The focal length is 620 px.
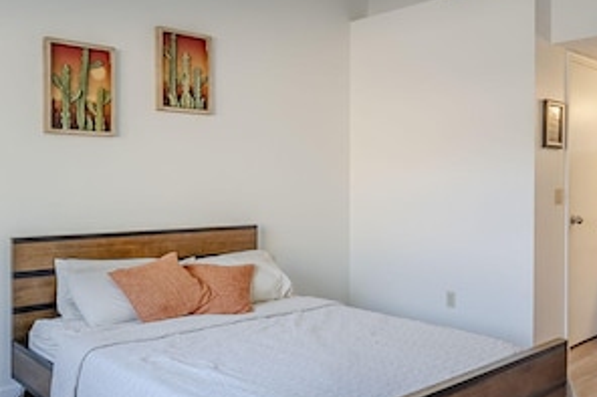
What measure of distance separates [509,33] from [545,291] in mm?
1725

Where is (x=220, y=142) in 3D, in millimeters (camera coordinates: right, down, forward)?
(-536, -394, 4275)

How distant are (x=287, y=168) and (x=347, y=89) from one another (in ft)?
3.00

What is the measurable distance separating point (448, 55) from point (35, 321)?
125 inches

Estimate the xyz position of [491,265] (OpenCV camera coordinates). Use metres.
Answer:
(1.30, 0.45, 4.17)

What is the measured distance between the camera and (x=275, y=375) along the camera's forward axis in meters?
2.40

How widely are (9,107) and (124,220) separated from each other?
924 mm

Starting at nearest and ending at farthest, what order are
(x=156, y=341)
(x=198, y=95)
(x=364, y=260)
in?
(x=156, y=341) → (x=198, y=95) → (x=364, y=260)

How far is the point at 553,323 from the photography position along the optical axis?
425 cm

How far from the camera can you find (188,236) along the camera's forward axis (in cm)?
400

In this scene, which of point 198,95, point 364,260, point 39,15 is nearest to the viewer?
point 39,15

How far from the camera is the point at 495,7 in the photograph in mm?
4087

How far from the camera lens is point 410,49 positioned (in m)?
4.61

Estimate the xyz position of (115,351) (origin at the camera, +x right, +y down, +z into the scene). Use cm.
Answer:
(-79, 66, 271)

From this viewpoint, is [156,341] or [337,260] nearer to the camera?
[156,341]

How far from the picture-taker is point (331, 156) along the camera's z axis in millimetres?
4961

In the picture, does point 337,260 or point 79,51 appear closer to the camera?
point 79,51

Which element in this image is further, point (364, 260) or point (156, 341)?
point (364, 260)

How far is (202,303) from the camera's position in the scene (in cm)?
342

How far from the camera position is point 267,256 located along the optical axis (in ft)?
13.4

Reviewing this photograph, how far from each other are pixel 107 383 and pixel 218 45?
248 cm

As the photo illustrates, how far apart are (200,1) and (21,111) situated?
140cm

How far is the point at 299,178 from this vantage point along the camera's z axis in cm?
474
